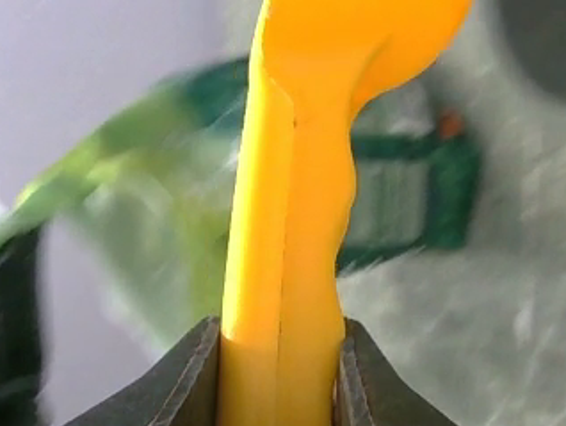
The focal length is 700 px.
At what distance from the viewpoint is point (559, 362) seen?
317 millimetres

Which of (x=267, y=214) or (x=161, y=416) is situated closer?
(x=161, y=416)

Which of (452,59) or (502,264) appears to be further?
(452,59)

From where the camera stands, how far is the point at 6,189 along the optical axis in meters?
0.754

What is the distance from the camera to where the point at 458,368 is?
1.295 feet

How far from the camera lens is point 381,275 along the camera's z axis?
0.473 meters

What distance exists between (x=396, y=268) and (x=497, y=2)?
0.219 meters

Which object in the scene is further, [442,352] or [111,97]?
[111,97]

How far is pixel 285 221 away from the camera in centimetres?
12.8

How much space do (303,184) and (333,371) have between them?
3.5 centimetres

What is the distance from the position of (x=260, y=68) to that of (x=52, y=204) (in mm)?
196

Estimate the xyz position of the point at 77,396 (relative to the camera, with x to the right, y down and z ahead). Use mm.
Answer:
(-239, 214, 811)

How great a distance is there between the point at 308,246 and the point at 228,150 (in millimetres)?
184

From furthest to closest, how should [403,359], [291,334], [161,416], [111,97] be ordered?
[111,97]
[403,359]
[291,334]
[161,416]

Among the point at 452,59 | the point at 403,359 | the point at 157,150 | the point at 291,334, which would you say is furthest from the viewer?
the point at 403,359

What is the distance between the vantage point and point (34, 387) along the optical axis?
0.351 m

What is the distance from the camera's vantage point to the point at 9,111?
0.749 metres

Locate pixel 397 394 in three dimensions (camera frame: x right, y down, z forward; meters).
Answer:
(0.016, 0.026, 0.097)

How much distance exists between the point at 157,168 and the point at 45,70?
513mm

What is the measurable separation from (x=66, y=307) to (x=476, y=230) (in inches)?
21.92

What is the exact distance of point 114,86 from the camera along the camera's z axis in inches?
30.82

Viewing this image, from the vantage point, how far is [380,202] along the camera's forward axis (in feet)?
1.179

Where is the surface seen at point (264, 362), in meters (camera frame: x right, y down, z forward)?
(-0.003, 0.025, 0.118)
